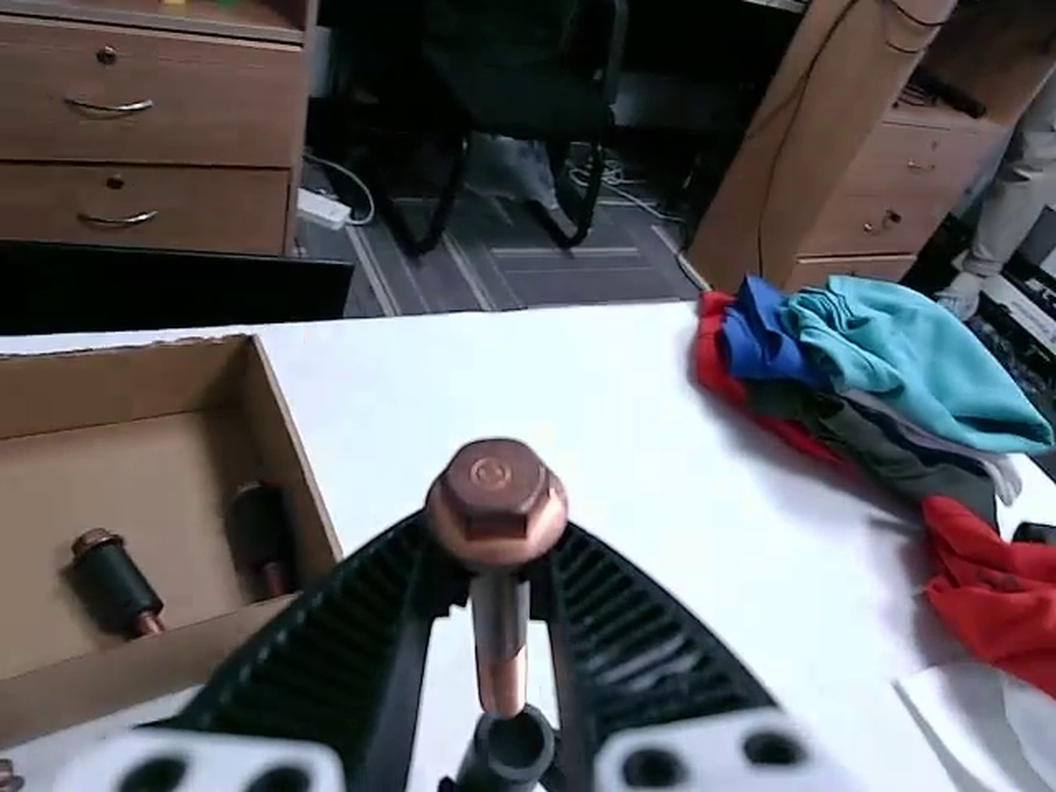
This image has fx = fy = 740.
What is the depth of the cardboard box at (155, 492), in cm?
34.0
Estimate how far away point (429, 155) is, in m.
2.12
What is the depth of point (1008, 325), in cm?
223.3
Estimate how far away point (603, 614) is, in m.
0.10
